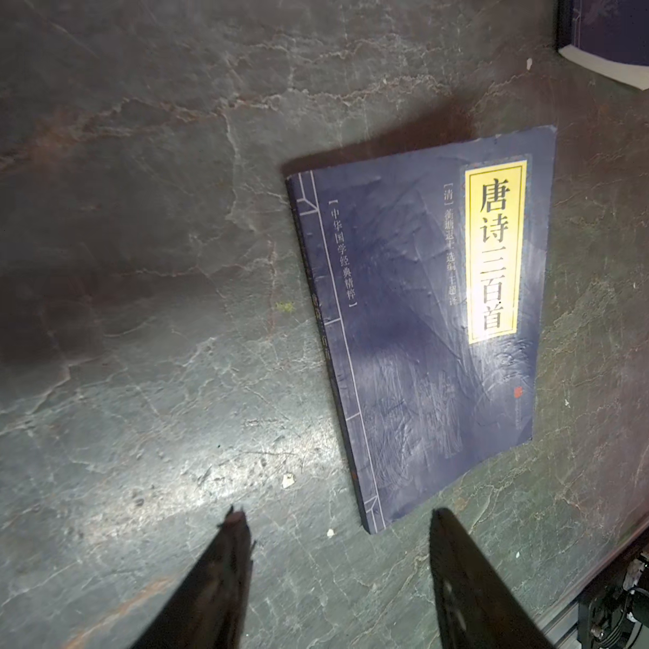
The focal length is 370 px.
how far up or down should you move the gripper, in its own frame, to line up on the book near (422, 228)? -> Up by 1.7 in
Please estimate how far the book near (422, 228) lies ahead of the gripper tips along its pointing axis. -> 4.9 in
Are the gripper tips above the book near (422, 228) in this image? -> No
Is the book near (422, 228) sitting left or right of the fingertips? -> Right
